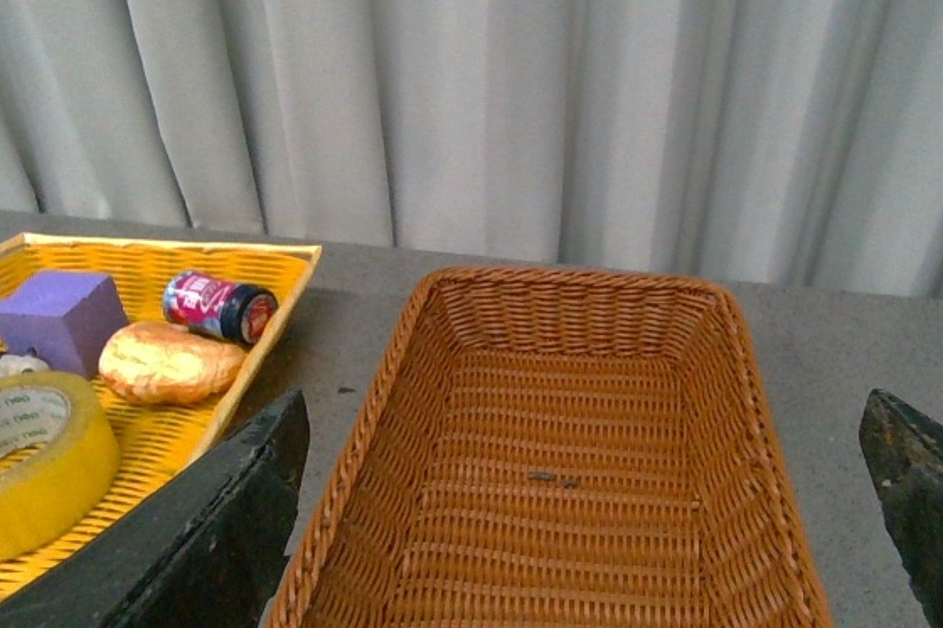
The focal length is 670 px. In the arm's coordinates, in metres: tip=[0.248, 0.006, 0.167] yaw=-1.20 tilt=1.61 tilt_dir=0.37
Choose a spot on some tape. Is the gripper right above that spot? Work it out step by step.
Tape: at (32, 462)
Where the gripper would land: below the picture
Error right in the picture ≈ -0.289 m
Error up in the picture ≈ 0.205 m
Picture right, in the arm's axes = (cos(yaw), sin(yaw)) = (cos(-1.20), sin(-1.20)) = (0.362, -0.932)
Picture up, in the arm's axes = (-sin(yaw), cos(yaw)) = (0.932, 0.362)
Move = error right × picture right + error up × picture up = -0.289 × (0.362, -0.932) + 0.205 × (0.932, 0.362) = (0.086, 0.344) m
New position = tip + move = (0.248, 0.006) + (0.086, 0.344) = (0.334, 0.350) m
Distance to move = √(0.086² + 0.344²) = 0.355 m
Lined up (within 0.02 m)? 0.355 ≥ 0.02, so no
